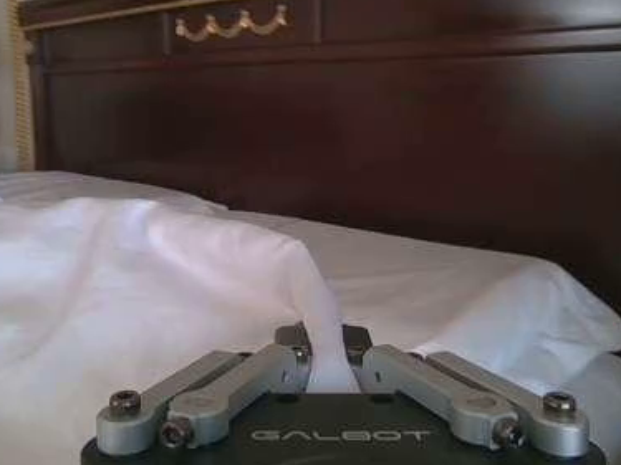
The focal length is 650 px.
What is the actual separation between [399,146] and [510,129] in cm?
20.4

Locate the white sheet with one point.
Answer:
(247,242)

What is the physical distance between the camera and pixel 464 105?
1023 millimetres

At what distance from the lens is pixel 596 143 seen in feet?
2.950

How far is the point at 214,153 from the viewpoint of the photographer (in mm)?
1453

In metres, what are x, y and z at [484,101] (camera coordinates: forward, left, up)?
(0.998, -0.268, 0.203)

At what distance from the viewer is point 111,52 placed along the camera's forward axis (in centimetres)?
165.6

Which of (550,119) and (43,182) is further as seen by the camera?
(43,182)

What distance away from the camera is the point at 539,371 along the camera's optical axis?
730 millimetres

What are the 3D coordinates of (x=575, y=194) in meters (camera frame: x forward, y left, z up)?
(0.933, -0.377, 0.055)

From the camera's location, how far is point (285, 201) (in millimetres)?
1333

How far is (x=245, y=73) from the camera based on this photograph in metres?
1.337

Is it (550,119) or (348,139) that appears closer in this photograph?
(550,119)

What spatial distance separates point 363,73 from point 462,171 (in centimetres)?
25.5

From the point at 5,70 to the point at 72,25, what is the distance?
582mm

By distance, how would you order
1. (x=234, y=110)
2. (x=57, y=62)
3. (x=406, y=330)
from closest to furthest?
(x=406, y=330)
(x=234, y=110)
(x=57, y=62)

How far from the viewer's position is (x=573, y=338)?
2.629 ft

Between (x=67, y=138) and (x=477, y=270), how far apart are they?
1.472m
